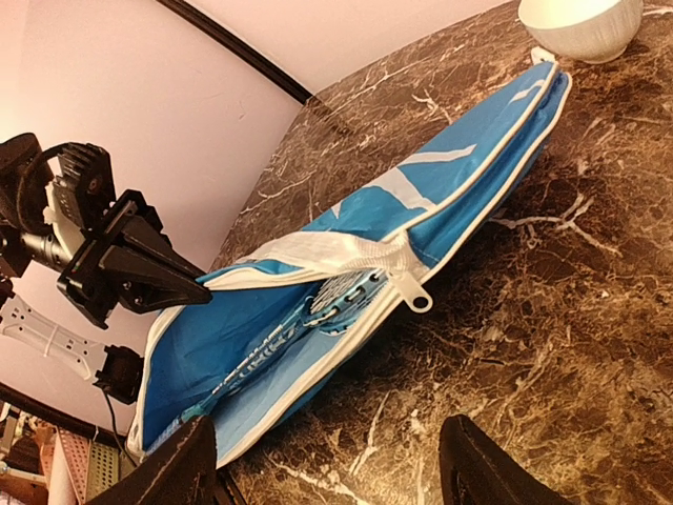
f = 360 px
[INFO] the bowl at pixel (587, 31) L-R distance from jaws (centimetres; use signs: + is left): -19.2
[INFO] the bowl forward separation from fingertips along the tool axis (centimetres): 17.5
[INFO] wrist-cam vertical offset from the tool axis to the bowl (centimetres; use signs: + is up): +15.7
